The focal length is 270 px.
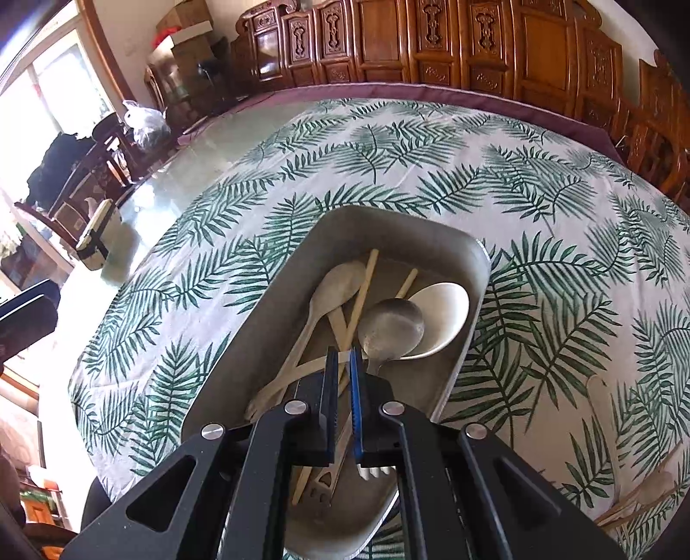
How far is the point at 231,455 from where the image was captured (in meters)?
0.064

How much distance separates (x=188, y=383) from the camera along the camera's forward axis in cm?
19.7

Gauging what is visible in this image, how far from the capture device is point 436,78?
2.564ft

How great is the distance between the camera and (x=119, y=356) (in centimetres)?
23.0

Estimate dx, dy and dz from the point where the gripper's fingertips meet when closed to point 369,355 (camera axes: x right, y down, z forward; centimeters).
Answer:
(1.5, 0.5, 3.8)

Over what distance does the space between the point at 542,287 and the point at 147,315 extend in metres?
0.408

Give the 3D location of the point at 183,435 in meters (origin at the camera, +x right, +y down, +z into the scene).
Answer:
(-0.094, 0.085, 0.118)

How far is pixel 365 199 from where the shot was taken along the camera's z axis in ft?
0.898

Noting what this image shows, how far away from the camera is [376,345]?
0.558ft

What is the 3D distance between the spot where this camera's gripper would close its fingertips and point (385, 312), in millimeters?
65

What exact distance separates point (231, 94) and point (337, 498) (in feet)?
6.393

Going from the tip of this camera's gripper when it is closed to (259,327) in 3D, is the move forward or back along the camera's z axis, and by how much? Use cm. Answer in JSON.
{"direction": "forward", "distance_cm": 3.3}

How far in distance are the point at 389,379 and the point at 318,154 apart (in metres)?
0.327

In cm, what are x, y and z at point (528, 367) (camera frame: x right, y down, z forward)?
(13.1, 5.4, 15.0)

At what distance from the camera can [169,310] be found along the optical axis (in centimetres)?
24.9

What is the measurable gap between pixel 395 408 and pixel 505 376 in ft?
0.396

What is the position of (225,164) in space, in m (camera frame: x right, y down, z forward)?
(-0.219, -0.235, 0.420)

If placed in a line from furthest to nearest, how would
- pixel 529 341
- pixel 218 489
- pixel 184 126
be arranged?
1. pixel 184 126
2. pixel 529 341
3. pixel 218 489

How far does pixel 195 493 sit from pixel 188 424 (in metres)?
0.105

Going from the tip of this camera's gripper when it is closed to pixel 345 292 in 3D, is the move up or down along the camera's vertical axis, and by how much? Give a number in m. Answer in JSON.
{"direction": "up", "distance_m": 0.035}

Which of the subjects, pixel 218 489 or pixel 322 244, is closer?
pixel 218 489

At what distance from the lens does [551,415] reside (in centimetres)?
12.6

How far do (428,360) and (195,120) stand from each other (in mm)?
1749

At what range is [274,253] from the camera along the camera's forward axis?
10.15 inches

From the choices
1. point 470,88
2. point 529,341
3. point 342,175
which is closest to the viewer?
point 529,341

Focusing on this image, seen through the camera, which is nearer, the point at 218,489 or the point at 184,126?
the point at 218,489

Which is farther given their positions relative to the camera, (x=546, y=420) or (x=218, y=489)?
(x=546, y=420)
